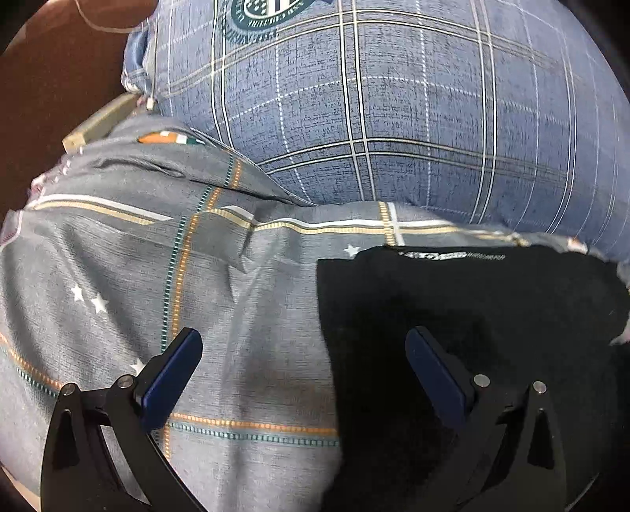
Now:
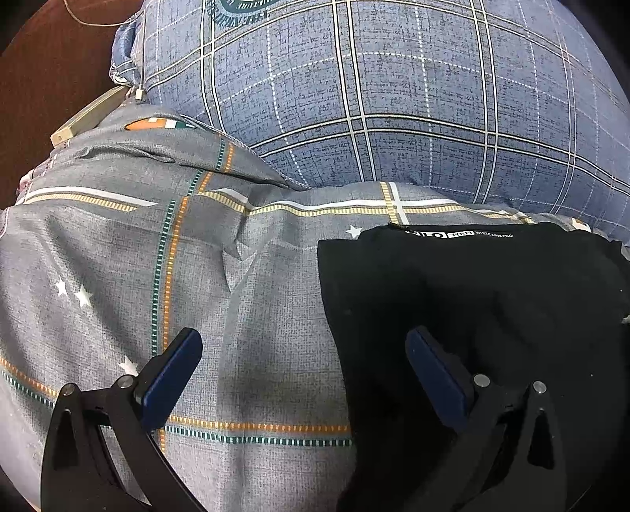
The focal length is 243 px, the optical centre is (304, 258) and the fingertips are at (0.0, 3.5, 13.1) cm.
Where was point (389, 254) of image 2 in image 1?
[383, 275]
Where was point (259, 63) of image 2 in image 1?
[267, 82]
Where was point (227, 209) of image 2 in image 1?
[234, 226]
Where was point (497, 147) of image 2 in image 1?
[495, 171]
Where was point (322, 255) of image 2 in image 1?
[321, 273]
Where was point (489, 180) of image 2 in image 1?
[485, 202]
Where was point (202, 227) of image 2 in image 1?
[210, 243]
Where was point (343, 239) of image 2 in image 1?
[340, 259]
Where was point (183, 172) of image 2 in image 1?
[193, 187]
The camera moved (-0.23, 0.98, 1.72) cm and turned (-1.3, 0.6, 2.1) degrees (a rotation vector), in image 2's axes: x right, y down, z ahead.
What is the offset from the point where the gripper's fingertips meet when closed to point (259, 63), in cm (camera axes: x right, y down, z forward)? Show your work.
Match in image 1: (267, 82)
Lens distortion: too large to triangulate
Estimated depth ≈ 18.7 cm
Right of the camera ≈ -4.7 cm
Down from the camera ≈ -20.1 cm
Offset = (right, down, depth) - fingertips = (-4.7, -20.1, 18.7) - (0.0, 3.5, 13.1) = (-4.7, -23.6, 5.6) cm
Is that point where the fingertips would close? no
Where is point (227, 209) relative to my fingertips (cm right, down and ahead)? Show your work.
Match in image 1: (234, 226)
Lens distortion: too large to triangulate
Estimated depth ≈ 21.0 cm
Right of the camera ≈ -7.0 cm
Down from the camera ≈ -4.4 cm
Offset = (right, down, depth) - fingertips = (-7.0, -4.4, 21.0) - (0.0, 3.5, 13.1) = (-7.0, -7.9, 7.9) cm
Is that point where the fingertips would close? no
